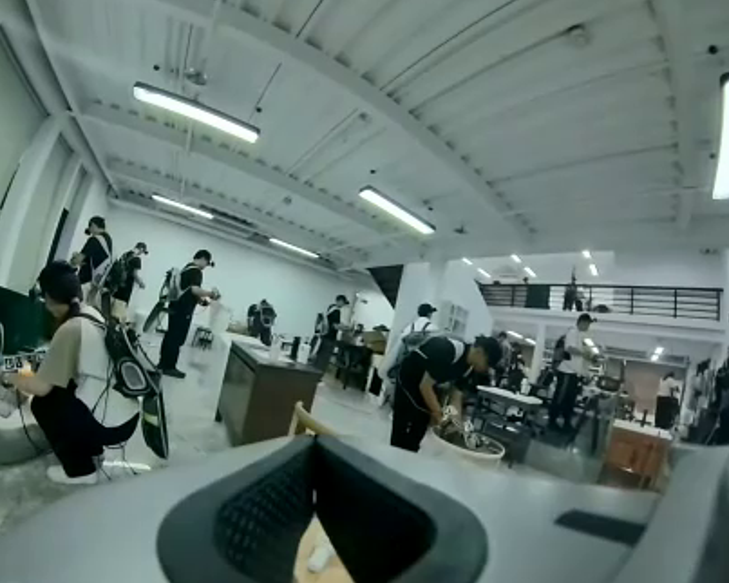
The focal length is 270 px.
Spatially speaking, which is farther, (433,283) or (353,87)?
(433,283)

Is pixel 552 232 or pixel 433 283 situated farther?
pixel 433 283

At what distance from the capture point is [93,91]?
163.7 centimetres

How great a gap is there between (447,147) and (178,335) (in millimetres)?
3455

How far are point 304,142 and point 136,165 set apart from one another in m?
3.202

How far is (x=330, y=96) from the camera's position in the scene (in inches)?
77.02

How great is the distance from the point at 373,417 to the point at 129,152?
17.504 feet

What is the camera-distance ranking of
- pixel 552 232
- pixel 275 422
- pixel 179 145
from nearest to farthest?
pixel 275 422
pixel 179 145
pixel 552 232

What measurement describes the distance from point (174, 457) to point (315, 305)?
3923 mm

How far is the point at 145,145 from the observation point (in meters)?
2.785

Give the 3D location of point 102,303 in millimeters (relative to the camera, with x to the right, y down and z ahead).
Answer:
(-2871, 105, 2172)

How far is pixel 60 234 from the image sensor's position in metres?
2.646

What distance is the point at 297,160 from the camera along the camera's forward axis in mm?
2970

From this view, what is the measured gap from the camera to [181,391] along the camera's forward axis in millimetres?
2312

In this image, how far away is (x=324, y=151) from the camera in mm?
2744

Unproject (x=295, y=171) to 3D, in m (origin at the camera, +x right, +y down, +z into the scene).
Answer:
(-0.823, -1.531, 3.210)

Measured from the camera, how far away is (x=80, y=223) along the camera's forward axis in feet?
9.550

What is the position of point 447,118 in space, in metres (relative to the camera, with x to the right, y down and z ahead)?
(0.704, -1.371, 2.005)

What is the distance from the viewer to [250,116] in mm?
2257

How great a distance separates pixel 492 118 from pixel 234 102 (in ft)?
7.212

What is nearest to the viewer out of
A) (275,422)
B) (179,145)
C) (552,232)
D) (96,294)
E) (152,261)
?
(275,422)

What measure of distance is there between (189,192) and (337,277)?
10.250 feet
